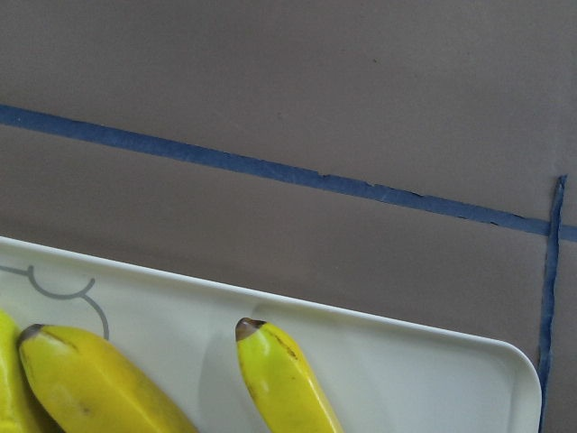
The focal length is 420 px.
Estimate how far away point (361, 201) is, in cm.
25.0
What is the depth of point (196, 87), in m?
0.235
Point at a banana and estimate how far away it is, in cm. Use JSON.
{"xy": [283, 387], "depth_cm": 19.7}
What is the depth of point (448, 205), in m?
0.263
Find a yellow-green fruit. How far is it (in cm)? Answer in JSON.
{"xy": [85, 382], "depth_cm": 17.6}
